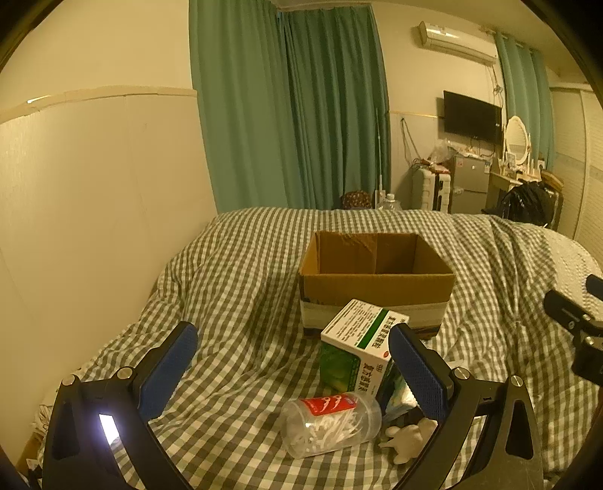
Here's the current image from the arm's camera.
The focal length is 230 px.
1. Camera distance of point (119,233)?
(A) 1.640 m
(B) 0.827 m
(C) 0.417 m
C
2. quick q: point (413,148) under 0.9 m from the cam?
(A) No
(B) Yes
A
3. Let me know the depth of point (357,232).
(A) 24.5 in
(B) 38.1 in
A
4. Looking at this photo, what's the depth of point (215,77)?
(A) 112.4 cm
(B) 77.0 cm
B
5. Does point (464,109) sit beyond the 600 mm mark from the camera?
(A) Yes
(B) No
A
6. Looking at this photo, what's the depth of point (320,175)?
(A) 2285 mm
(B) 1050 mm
A
